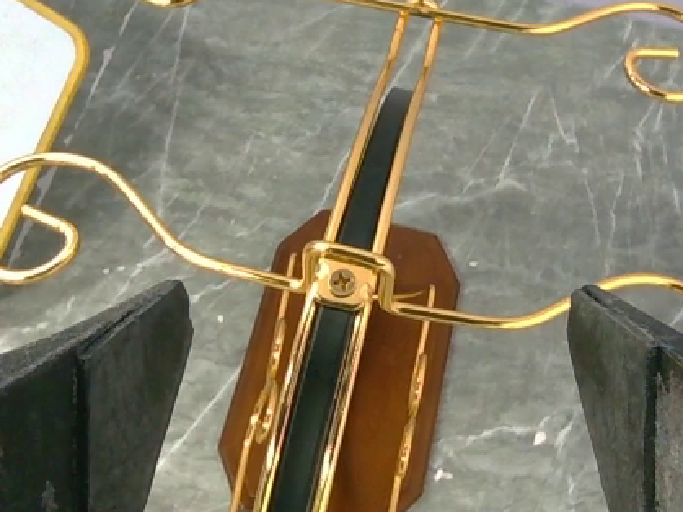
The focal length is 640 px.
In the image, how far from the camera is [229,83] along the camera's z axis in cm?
53.9

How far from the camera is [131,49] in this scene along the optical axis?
55.1cm

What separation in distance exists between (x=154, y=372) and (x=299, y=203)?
1.243 feet

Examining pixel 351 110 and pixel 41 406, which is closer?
pixel 41 406

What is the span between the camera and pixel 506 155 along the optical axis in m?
0.513

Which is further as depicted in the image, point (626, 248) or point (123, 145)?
point (123, 145)

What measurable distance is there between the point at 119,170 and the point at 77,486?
44.6cm

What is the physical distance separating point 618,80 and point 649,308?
0.204 m

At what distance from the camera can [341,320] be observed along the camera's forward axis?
182mm

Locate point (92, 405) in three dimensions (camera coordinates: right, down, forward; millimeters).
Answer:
(-38, 23, 104)

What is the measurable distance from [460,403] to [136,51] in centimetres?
39.1

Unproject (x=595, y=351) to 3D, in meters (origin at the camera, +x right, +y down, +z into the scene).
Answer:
(0.051, 0.019, 0.126)

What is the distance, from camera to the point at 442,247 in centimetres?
49.0

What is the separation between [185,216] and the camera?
1.647 feet

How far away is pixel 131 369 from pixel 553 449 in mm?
389

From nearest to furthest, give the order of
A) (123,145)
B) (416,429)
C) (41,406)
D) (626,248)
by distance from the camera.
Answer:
(41,406)
(416,429)
(626,248)
(123,145)

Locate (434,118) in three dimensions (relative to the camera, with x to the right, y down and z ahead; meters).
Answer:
(0.078, -0.115, 0.525)

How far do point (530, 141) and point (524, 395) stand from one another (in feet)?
0.678

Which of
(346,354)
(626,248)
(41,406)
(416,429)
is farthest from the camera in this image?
(626,248)

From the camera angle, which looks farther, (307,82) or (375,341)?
(307,82)

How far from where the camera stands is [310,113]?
20.79 inches

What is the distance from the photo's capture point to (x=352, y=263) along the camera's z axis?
18.3 cm

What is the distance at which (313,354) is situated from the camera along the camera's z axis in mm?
179
